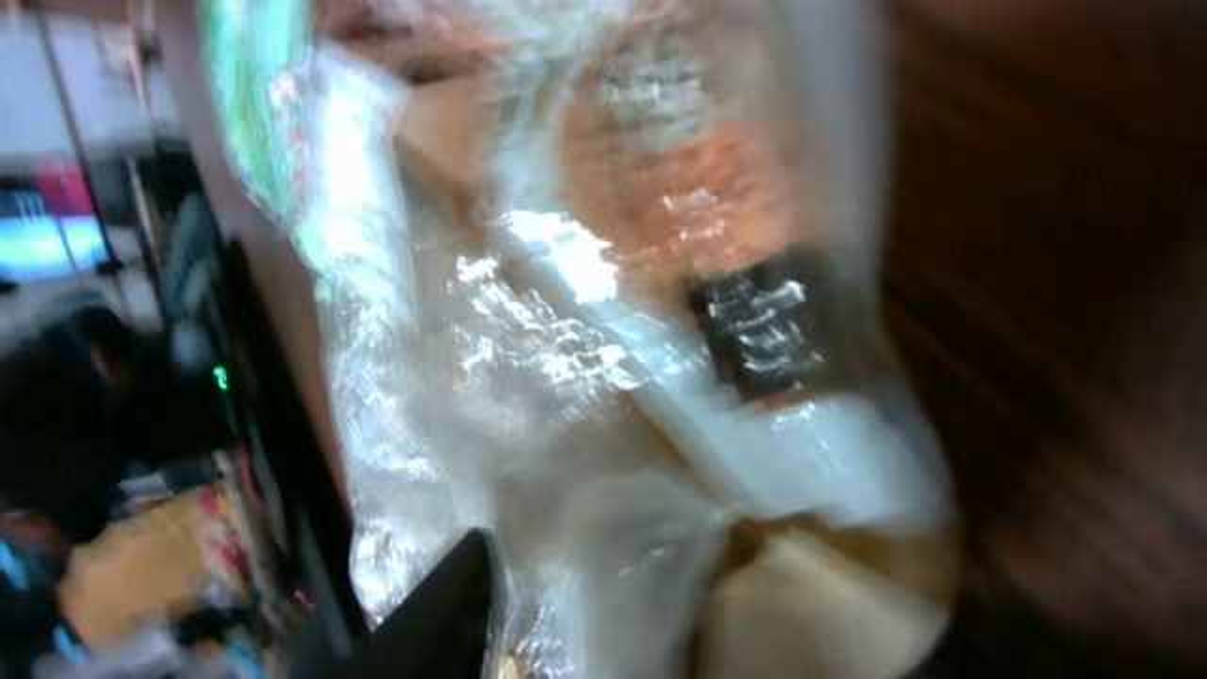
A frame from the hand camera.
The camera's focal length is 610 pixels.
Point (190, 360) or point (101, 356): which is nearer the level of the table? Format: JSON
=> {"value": "point (190, 360)"}
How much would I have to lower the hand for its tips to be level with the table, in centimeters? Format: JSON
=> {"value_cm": 1.7}
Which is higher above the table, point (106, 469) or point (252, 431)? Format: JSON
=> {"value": "point (106, 469)"}
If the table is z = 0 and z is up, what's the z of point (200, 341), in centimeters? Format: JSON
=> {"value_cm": 4.4}
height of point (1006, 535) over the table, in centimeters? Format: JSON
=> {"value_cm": 0.0}
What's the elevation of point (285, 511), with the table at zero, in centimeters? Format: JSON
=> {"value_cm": 2.6}
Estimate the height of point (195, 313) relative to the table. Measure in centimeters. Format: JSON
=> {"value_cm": 4.3}
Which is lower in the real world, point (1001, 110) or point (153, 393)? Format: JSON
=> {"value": "point (1001, 110)"}
